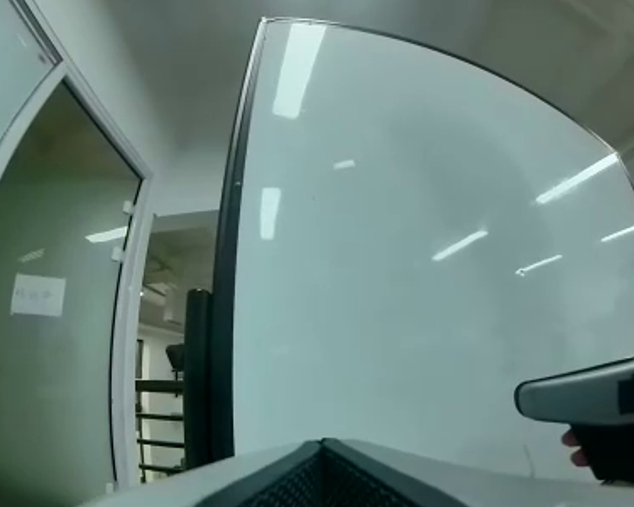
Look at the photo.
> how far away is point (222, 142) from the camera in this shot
1.90 meters
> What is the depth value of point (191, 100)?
1.77 meters
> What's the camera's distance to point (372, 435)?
0.18 meters
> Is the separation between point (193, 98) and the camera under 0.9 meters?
No
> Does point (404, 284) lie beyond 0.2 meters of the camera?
Yes
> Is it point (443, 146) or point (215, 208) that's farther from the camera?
Point (215, 208)
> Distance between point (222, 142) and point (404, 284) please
2.04 meters
